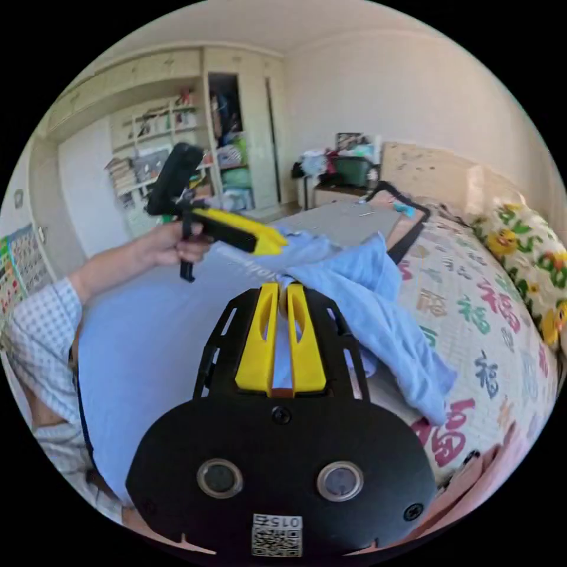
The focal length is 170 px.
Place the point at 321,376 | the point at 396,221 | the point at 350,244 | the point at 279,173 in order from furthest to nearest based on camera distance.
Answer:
the point at 279,173 → the point at 396,221 → the point at 350,244 → the point at 321,376

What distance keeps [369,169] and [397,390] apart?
1.874 metres

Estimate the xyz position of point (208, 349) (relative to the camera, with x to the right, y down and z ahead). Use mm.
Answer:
(-35, 30, 71)

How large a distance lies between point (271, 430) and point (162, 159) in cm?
233.6

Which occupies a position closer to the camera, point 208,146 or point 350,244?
point 350,244

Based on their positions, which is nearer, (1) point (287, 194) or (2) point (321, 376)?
(2) point (321, 376)

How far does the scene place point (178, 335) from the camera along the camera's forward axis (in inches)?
9.21

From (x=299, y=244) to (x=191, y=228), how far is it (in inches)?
12.91

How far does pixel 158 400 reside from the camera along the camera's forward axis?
0.498 feet

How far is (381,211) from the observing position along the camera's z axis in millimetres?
820

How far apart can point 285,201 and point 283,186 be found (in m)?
0.235

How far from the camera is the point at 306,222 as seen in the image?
2.118ft

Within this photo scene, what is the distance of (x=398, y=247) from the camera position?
17.54 inches

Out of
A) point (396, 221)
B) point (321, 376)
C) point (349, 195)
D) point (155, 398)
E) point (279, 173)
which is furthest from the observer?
point (279, 173)

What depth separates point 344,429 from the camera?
0.039 meters

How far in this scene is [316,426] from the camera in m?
0.041

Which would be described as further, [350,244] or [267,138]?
[267,138]

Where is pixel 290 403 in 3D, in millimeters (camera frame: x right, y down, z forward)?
(3, 39, 48)

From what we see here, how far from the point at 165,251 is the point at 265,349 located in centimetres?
19.4

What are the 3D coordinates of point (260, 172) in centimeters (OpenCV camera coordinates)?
(-29.5, -152.9, 191.8)

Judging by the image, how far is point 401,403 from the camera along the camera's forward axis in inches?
5.59

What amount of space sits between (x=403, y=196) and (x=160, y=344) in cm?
152.4

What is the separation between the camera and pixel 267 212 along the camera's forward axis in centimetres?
231.0
